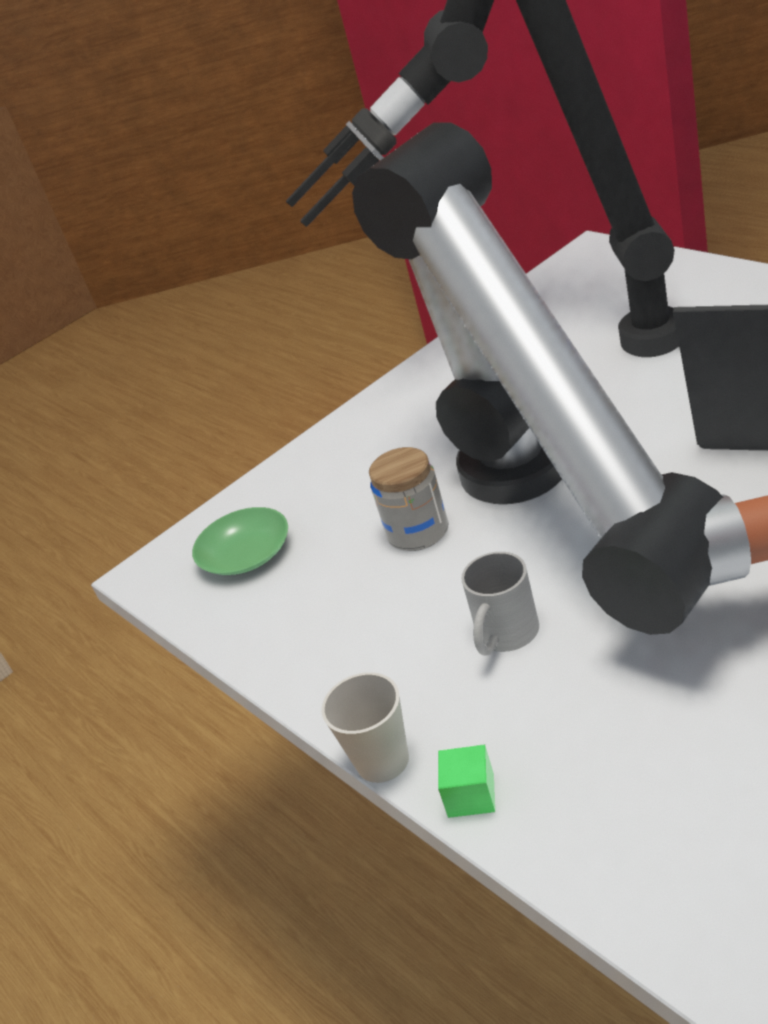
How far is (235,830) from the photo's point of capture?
77.80 inches

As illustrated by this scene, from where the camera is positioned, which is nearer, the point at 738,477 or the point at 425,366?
the point at 738,477

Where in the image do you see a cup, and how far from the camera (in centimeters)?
(364, 710), 110.5 centimeters

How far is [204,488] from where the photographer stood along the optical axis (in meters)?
2.853

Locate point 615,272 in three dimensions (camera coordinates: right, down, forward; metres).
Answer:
(0.356, -0.369, 1.756)

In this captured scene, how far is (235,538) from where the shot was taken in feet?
4.758

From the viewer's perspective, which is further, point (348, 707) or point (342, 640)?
point (342, 640)

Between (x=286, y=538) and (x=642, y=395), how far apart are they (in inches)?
19.53

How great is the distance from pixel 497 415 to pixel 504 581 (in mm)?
200

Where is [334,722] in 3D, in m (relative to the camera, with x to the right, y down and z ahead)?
(-0.047, 0.199, 1.077)

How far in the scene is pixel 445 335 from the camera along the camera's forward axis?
1286mm

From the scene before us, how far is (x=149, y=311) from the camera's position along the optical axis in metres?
3.780

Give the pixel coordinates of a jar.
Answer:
(408, 499)

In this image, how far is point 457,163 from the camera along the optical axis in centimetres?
119.0

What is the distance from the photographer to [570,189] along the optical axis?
2.277m

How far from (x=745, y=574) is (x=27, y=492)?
238.7 centimetres

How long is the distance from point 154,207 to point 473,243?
2.783 metres

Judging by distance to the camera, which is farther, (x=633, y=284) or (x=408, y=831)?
(x=408, y=831)

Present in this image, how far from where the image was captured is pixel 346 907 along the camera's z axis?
1799mm
